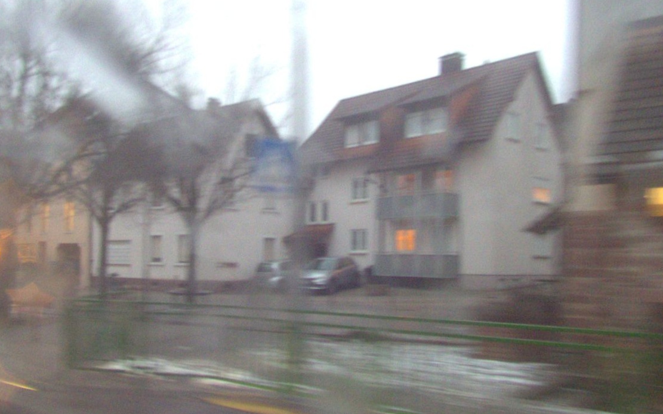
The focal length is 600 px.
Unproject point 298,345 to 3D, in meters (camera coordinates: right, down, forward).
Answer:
(-0.56, 2.24, 9.81)

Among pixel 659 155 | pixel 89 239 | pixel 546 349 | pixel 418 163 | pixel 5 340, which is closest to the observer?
pixel 659 155

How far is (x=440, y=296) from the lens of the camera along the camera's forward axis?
86.2 feet

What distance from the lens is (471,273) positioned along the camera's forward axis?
93.1ft

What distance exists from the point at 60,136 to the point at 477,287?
20.3m

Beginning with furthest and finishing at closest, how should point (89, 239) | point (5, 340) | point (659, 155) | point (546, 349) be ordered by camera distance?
point (89, 239)
point (5, 340)
point (546, 349)
point (659, 155)

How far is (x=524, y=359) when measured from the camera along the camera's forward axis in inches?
335

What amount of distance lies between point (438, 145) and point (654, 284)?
21.6 meters

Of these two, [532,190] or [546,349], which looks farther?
[532,190]

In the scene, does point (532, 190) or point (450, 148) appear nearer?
point (450, 148)

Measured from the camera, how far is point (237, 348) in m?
9.44

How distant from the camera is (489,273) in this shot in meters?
28.4

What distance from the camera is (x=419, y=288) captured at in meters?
28.8

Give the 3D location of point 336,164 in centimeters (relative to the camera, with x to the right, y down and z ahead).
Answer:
(5, -55, 821)

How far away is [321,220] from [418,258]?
299 inches

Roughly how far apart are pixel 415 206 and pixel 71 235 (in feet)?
68.5

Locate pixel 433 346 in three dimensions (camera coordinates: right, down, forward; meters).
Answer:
(1.62, 2.21, 9.82)

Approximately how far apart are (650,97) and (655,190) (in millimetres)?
1638

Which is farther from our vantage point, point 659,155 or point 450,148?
point 450,148

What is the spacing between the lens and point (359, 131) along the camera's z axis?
33.1 metres

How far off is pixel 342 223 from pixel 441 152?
7.38m

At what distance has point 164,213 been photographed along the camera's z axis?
101 ft

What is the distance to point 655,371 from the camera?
7.63m
